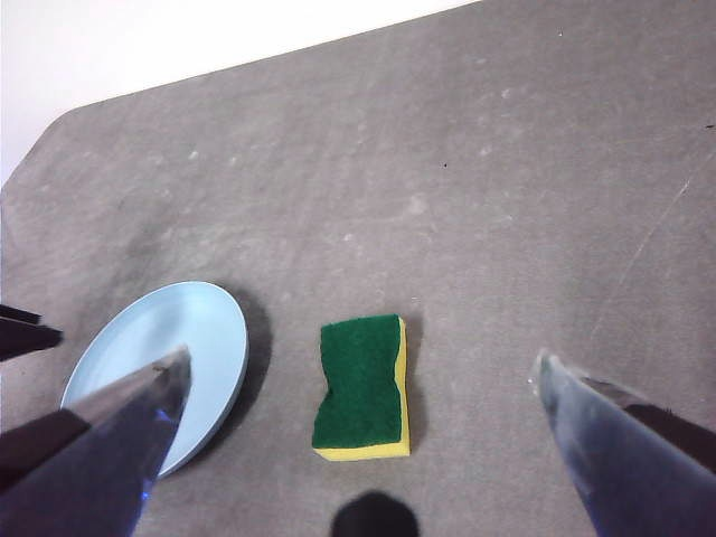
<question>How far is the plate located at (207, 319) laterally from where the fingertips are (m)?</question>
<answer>Left by 0.156 meters</answer>
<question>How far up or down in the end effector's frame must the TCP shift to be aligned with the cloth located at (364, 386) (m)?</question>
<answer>Down by 0.141 meters</answer>
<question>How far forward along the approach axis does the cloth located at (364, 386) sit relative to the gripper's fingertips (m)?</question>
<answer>0.195 meters</answer>
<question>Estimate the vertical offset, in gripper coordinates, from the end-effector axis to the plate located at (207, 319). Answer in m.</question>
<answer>Down by 0.156 meters</answer>
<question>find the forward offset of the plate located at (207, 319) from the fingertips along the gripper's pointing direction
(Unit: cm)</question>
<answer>33.1 centimeters</answer>
